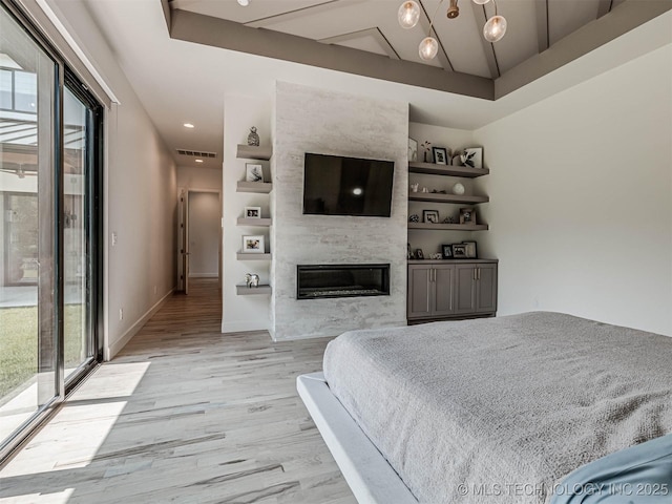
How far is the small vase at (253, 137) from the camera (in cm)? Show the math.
Edge pixels: (253, 125), (253, 146)
Real size ≈ 24.4 cm
Size in the image = 146 - 125 = 21 px
Focal length ≈ 320 px
Depth = focal length × real size / size in the image = 320 × 24.4 / 21 = 371.8 cm
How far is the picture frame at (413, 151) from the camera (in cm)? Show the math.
Edge pixels: (412, 138), (412, 161)
Real size ≈ 31.7 cm
Size in the image = 161 - 138 = 23 px
Depth = focal length × real size / size in the image = 320 × 31.7 / 23 = 441.0 cm
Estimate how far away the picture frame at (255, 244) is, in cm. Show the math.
Edge pixels: (242, 244), (264, 244)
Real size ≈ 26.9 cm
Size in the image = 264 - 242 = 22 px
Depth = focal length × real size / size in the image = 320 × 26.9 / 22 = 391.3 cm
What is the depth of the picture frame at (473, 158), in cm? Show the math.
Edge pixels: (475, 146), (475, 168)
Real size ≈ 32.4 cm
Size in the image = 168 - 146 = 22 px
Depth = focal length × real size / size in the image = 320 × 32.4 / 22 = 471.3 cm
